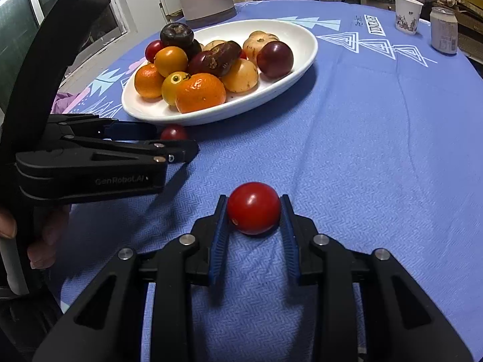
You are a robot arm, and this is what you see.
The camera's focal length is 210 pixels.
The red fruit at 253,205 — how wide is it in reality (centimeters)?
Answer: 2.9 cm
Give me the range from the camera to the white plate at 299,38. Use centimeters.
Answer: 23.9 cm
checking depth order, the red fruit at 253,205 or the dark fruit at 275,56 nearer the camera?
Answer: The red fruit
